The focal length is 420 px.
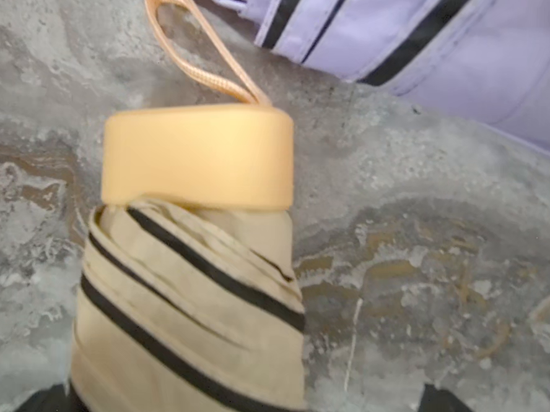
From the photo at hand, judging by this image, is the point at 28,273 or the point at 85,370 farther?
the point at 28,273

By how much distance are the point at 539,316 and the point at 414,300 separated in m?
0.035

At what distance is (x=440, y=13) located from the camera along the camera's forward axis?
3.66 inches

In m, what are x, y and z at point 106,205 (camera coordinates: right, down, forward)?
(-0.040, 0.000, 0.096)

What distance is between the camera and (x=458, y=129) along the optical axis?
0.415ft

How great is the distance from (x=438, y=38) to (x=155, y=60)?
0.083 metres

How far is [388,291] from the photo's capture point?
12.9 centimetres

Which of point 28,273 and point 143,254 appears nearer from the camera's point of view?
point 143,254

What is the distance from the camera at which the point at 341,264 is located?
0.424ft

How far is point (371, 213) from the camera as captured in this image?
128 millimetres

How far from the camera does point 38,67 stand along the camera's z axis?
5.13 inches

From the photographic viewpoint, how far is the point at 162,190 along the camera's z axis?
90mm

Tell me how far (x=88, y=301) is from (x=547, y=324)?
0.412 ft

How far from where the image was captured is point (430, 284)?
12.9 centimetres

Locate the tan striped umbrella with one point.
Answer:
[189,323]

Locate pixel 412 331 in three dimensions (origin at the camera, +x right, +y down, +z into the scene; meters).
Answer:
(0.040, 0.034, 0.129)
